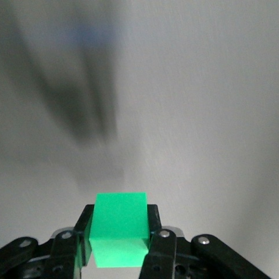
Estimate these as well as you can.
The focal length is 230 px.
1. For this image, is the camera closer to the spot at (66, 19) or not, when compared with the spot at (230, 57)?
yes
2. Measure the green cube at (119, 227) to the spot at (230, 57), straight line. (Unit: cm) Just the number.
14
3. What is the depth value of the green cube at (119, 227) in cm? Just the number.
13
4. Compute the depth of the spot at (78, 160) in camera coordinates. (Unit: cm) Just the number.
20
5. How much distance separates the camera from the spot at (243, 247) in cm? Just the number.
36
6. If you stretched a string from the spot at (66, 19) straight to the spot at (8, 211), how long would it be in cm? Just the number.
19
7. Estimate the camera's range to the spot at (268, 257). (Unit: cm) Just the number.
40
